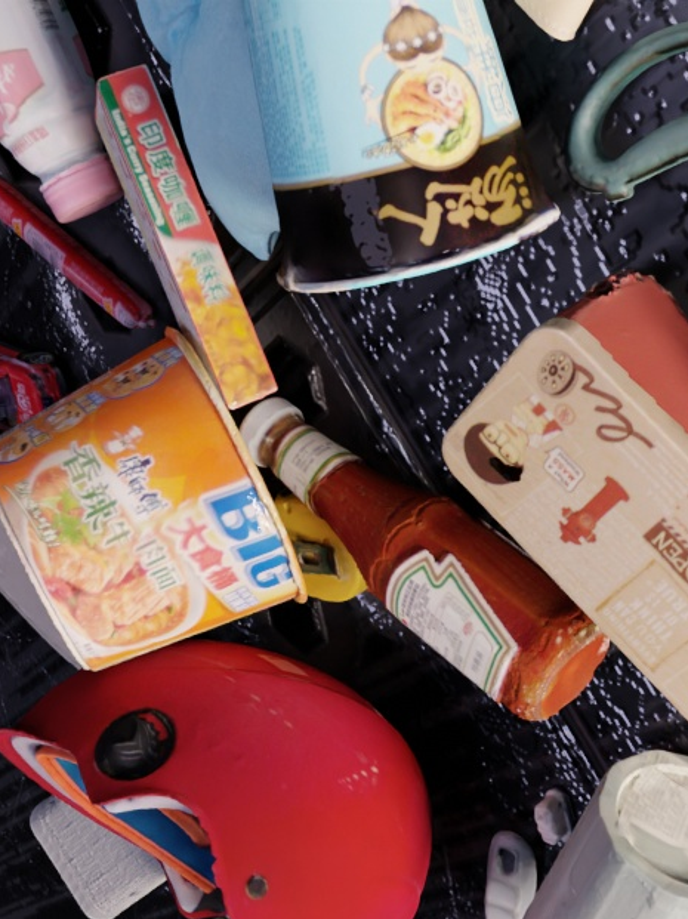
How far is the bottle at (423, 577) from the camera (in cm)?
62.2
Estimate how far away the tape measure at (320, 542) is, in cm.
68.7
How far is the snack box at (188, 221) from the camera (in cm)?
64.6
